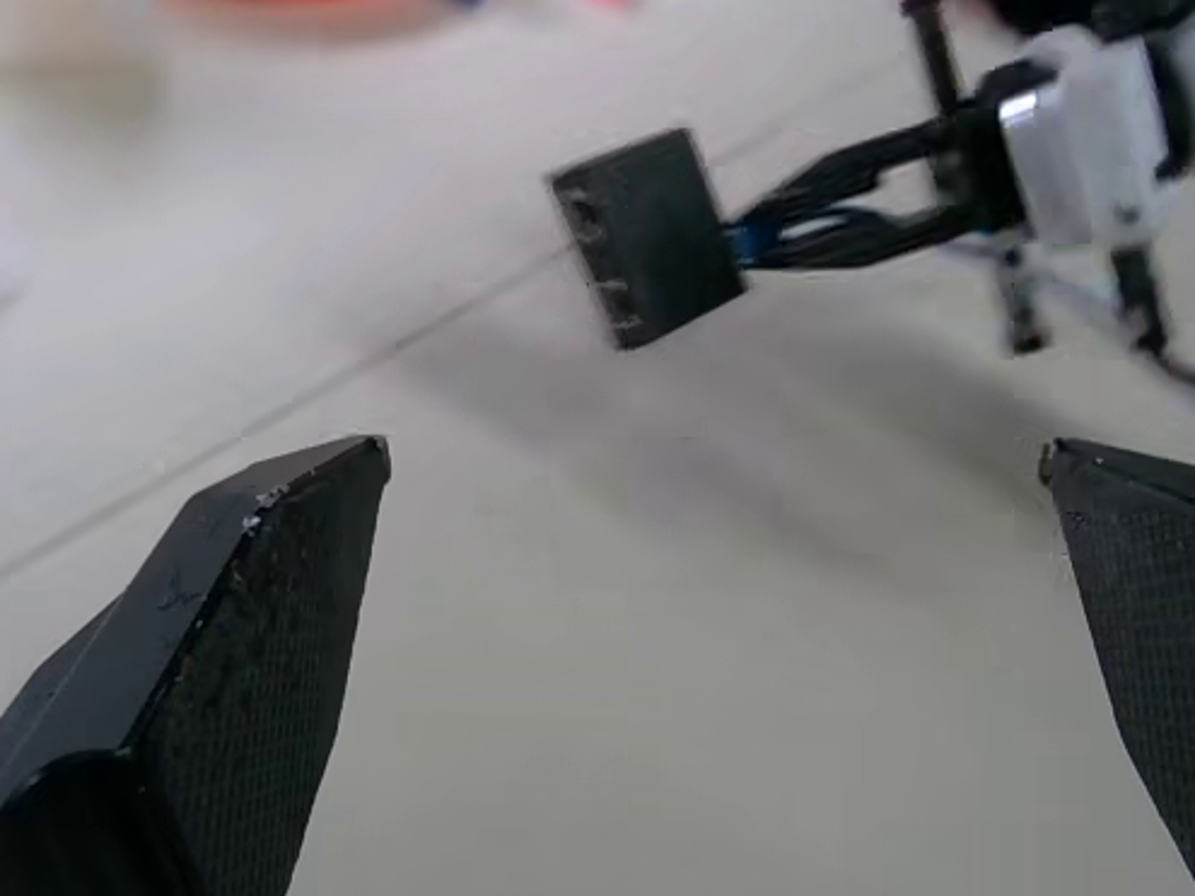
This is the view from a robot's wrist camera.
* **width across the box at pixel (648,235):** 44 mm.
